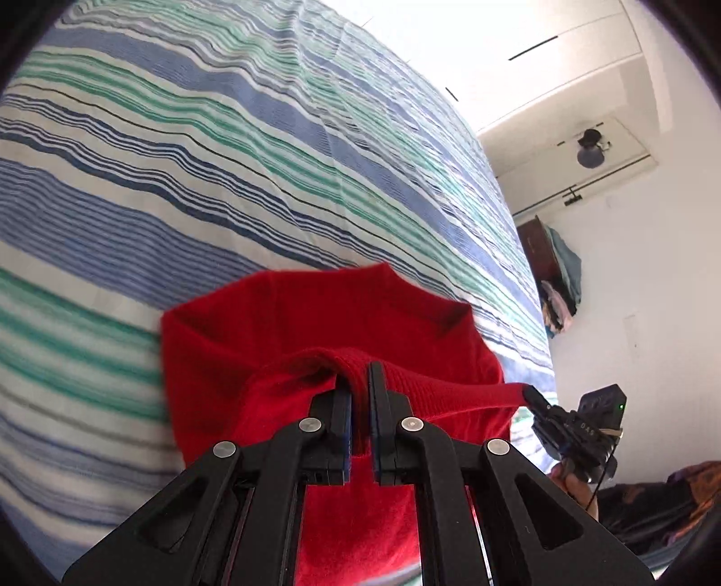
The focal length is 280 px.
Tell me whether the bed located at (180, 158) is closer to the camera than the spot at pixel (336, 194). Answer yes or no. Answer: Yes.
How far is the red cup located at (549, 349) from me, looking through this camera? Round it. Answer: I don't see the red cup anywhere in the frame.
